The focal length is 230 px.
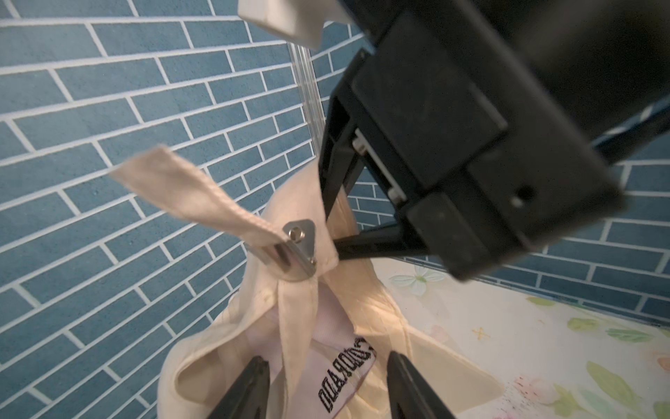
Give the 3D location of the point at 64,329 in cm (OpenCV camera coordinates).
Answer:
(-37.3, 13.8, 33.0)

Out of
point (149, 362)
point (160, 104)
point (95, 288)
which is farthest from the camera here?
point (149, 362)

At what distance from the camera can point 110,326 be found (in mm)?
369

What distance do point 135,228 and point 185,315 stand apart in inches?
7.08

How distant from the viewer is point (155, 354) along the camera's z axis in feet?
1.38

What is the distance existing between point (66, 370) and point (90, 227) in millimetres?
197

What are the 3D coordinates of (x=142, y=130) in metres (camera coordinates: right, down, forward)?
(-0.290, -0.139, 0.369)

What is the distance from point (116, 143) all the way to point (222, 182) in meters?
0.17

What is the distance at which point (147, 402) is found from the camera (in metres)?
0.42

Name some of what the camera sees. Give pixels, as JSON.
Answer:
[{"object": "cream baseball cap", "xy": [253, 344]}]

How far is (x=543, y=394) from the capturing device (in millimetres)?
314

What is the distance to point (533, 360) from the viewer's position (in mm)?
348

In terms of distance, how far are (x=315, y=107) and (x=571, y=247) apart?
584 millimetres

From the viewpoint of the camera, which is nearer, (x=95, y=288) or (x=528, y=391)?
(x=528, y=391)

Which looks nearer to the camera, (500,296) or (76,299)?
(76,299)

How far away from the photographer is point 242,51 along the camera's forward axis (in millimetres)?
468

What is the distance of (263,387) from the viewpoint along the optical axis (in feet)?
0.27

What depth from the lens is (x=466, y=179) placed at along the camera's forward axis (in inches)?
2.37
